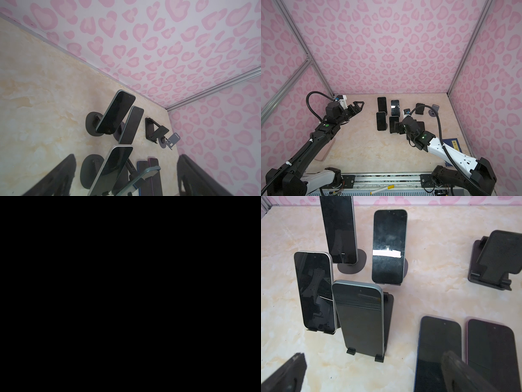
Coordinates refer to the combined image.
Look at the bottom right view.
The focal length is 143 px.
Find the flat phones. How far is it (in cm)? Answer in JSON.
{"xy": [439, 350], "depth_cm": 25.3}
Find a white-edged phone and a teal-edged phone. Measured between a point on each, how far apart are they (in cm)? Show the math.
White-edged phone: at (313, 292), depth ≈ 26.0 cm
Teal-edged phone: at (359, 319), depth ≈ 21.1 cm
Gap in the image plane ≈ 9.4 cm
Depth gap = 26.0 - 21.1 = 4.9 cm
Total distance = √(gap in the image plane² + depth gap²) = √(9.4² + 4.9²) = 10.6 cm
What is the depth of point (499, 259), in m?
0.263
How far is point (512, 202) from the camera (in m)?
0.420
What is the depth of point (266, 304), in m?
0.379
